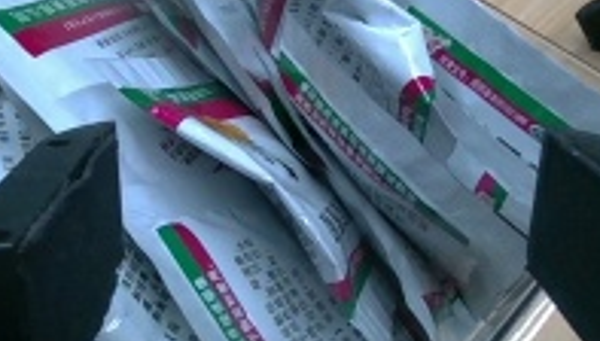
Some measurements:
Query: I'd like the distance from the camera to the spot at pixel (x=232, y=22). (in metres) Just the number.
Result: 0.162
Query: Please report the distance between the lens and the spot at pixel (x=16, y=62). (in metres) Just the number.
Result: 0.129
Query: is the spot at pixel (x=348, y=275) further away than 0.1 meters from cam
Reply YES or NO.
Result: YES.
Query: Which is nearer in depth, the spot at pixel (x=123, y=272) or the spot at pixel (x=38, y=196)?
Result: spot at pixel (x=38, y=196)
Query: dist the spot at pixel (x=348, y=275) to the spot at pixel (x=16, y=62), in metres? Just the number.
Result: 0.079
Query: Compute the depth of the spot at pixel (x=476, y=223) in camera coordinates. (in metres) Just the number.
Result: 0.120
Query: Report the depth value at the spot at pixel (x=202, y=199). (in metres) Just the number.
Result: 0.141
